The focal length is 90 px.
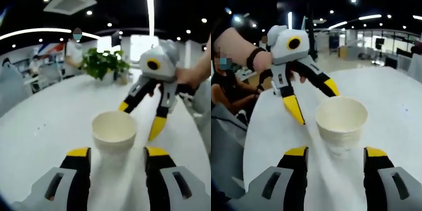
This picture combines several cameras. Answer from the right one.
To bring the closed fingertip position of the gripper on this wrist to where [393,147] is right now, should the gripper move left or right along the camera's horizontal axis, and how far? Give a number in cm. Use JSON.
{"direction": "right", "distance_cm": 14.1}

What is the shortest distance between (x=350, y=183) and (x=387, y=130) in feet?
0.560

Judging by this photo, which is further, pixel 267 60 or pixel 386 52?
pixel 386 52

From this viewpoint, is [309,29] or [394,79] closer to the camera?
[394,79]

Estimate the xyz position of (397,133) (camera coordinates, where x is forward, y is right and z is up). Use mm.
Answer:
(172, 216, -79)

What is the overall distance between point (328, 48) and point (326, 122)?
5.411 meters

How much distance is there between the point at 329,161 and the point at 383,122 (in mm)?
190

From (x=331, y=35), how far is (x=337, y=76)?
198.47 inches

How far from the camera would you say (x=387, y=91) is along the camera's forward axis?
1.119 feet

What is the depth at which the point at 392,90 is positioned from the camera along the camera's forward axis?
13.44 inches

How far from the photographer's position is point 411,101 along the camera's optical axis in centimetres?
25.6

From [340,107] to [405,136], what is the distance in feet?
0.731

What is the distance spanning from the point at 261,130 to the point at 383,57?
5335 millimetres

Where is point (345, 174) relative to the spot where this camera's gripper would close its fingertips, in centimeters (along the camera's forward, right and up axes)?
(1.7, 1.4, -7.7)

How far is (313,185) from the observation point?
5.15 inches

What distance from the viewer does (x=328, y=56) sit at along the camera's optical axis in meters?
4.642

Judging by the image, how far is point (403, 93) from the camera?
31.3cm

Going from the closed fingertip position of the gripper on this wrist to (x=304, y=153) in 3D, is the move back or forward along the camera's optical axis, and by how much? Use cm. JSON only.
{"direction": "back", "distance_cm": 3.1}

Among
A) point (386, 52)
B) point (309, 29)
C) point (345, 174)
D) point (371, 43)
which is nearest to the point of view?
point (345, 174)

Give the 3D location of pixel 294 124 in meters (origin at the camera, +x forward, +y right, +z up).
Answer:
(0.273, -0.068, -0.055)

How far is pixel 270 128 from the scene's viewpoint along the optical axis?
0.270 m

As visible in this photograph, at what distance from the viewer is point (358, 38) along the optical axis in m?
3.651

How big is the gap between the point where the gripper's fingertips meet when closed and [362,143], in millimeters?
98

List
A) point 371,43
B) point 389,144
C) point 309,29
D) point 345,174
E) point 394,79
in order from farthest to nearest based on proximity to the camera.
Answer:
point 371,43, point 309,29, point 394,79, point 389,144, point 345,174

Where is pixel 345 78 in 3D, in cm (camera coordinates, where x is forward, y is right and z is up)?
(49.1, 15.7, 15.1)

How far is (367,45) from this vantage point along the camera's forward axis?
366.3 cm
